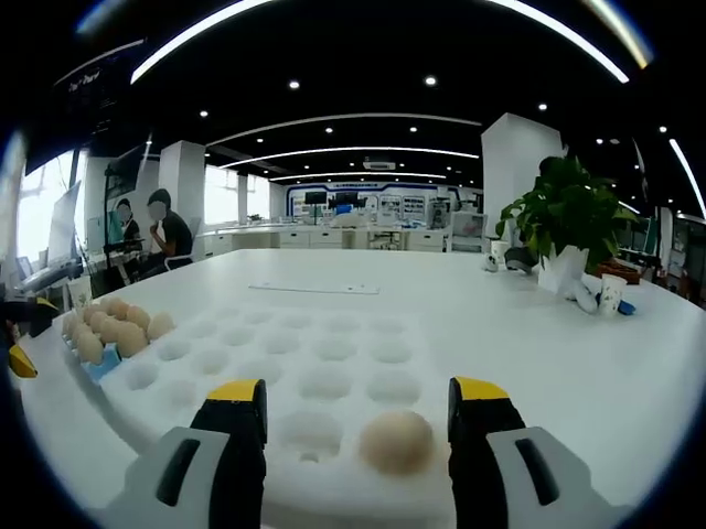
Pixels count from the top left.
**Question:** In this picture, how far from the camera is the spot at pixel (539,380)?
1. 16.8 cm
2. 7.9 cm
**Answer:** 1

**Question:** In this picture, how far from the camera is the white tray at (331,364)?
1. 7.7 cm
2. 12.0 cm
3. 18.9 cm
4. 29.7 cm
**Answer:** 3

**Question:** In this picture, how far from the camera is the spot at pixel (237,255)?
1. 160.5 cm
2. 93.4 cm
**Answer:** 2

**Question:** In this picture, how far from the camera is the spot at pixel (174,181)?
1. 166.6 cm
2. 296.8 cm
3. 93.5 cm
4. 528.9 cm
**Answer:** 2

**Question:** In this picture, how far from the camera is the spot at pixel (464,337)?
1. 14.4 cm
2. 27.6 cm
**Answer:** 2

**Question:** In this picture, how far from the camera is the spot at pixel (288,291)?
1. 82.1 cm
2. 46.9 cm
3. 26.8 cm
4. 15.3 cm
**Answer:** 2

